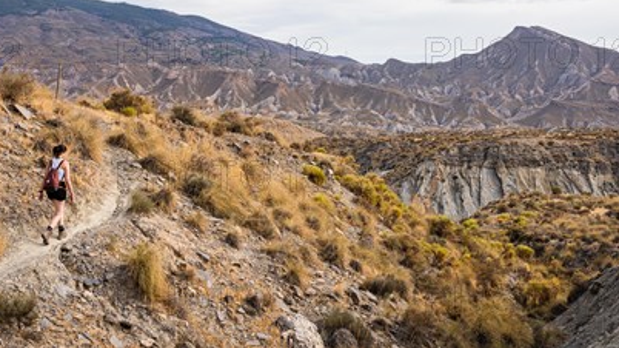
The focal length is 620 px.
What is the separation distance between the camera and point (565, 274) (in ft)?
81.3

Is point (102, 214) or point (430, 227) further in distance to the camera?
point (430, 227)

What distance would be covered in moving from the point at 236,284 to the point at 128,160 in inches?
213

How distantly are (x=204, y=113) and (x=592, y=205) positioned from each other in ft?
89.3

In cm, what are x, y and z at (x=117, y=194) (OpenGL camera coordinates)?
(-421, -46, -1344)

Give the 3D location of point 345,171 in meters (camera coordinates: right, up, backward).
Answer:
(1.50, 0.10, -26.43)

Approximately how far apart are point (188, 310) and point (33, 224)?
3.25 metres

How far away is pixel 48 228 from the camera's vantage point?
1049 cm

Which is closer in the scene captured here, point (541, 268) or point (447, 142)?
point (541, 268)

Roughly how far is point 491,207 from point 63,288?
140ft

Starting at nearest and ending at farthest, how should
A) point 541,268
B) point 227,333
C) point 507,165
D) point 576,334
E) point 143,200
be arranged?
point 227,333 < point 143,200 < point 576,334 < point 541,268 < point 507,165

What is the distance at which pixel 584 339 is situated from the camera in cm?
1415

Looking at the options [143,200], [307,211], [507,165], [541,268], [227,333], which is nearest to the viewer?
[227,333]

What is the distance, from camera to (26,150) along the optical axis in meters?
12.9

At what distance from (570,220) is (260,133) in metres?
18.6

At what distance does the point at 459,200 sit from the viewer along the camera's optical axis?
216 ft

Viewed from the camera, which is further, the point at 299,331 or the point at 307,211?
the point at 307,211

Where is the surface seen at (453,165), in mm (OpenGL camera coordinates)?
(15636, 927, -69267)

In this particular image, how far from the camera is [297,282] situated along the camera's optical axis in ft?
43.8

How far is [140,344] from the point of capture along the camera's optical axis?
9.07 m

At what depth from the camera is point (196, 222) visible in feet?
43.9

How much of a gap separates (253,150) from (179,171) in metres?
5.65

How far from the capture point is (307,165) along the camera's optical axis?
23.1 m
